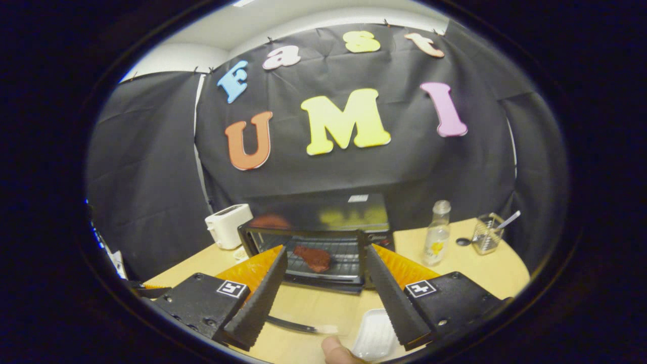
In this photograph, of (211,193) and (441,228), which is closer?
(441,228)

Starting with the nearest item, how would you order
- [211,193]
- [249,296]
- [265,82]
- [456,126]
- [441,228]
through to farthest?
[249,296] < [441,228] < [456,126] < [265,82] < [211,193]

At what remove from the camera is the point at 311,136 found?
66.6 centimetres

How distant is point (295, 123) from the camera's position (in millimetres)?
670

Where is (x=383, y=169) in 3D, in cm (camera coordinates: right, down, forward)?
(23.5, -7.1, 61.3)

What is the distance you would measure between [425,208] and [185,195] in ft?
4.29

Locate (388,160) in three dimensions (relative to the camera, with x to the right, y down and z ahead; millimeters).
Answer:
(253, -112, 602)

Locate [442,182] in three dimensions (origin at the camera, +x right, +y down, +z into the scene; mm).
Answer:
(491, -13, 548)

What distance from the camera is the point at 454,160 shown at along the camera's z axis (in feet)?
1.69

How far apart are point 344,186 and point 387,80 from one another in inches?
22.84

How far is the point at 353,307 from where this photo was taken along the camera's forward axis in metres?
0.25

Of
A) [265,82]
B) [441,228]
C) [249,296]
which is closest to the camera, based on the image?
[249,296]

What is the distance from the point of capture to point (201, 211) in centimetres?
80.9

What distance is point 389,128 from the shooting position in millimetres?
580

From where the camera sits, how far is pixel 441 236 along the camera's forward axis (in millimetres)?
292

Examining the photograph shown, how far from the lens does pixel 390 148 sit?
0.59 metres

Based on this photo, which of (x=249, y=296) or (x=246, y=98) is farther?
(x=246, y=98)

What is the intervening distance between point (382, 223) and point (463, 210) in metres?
0.58

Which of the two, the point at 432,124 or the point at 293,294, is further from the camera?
the point at 432,124

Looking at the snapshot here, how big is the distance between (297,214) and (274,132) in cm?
49.0

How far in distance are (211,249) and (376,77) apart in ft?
3.88

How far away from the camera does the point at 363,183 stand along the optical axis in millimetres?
644

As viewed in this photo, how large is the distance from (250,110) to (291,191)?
1.697 ft
